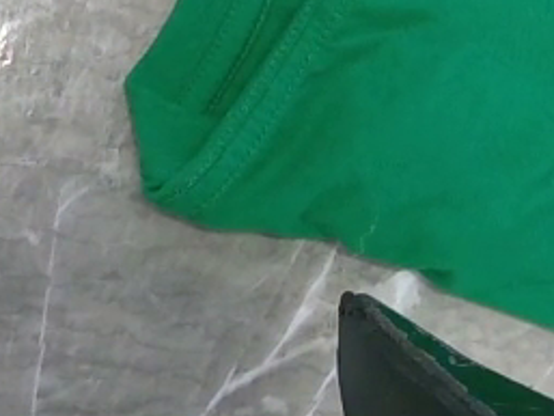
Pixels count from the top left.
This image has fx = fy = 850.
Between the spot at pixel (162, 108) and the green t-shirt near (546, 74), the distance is 4.7 in.
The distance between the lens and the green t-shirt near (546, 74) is 10.6 in.
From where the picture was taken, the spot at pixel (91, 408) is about 9.5 in away.
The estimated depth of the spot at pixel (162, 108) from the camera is 9.3 in.
